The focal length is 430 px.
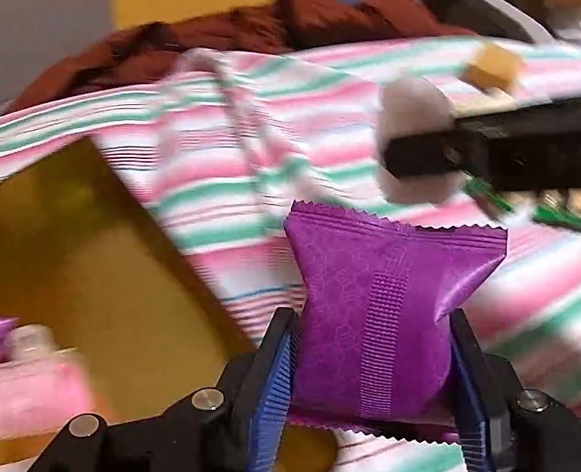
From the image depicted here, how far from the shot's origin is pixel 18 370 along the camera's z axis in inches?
7.18

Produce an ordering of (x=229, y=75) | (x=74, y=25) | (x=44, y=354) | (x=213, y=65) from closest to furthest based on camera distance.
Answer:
1. (x=44, y=354)
2. (x=229, y=75)
3. (x=213, y=65)
4. (x=74, y=25)

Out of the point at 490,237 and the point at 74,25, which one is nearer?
the point at 490,237

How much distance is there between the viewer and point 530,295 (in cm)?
24.3

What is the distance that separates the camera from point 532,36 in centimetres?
60.2

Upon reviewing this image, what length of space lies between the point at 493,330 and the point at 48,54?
1010mm

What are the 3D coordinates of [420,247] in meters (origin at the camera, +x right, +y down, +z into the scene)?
(0.033, 0.003, 0.106)

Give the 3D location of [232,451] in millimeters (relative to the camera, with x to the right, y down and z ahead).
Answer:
(-12, 39, 71)

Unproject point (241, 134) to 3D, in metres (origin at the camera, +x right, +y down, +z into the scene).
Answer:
(-0.043, -0.084, 0.351)

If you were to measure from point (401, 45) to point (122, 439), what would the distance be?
20.04 inches

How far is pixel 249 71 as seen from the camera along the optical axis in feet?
1.42

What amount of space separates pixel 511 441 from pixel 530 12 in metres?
1.08

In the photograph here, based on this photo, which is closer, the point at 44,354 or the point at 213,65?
the point at 44,354

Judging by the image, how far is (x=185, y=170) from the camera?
329 millimetres

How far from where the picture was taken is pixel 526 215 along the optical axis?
29.3 cm

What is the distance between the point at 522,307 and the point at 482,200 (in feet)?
0.33

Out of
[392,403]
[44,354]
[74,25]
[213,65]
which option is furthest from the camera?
[74,25]

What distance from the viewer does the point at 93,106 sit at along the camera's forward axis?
16.02 inches

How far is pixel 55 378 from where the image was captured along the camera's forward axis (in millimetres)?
181

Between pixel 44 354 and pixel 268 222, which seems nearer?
pixel 44 354

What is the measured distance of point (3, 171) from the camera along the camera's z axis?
347 mm

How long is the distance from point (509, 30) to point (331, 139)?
569mm

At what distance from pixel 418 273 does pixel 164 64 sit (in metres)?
0.62
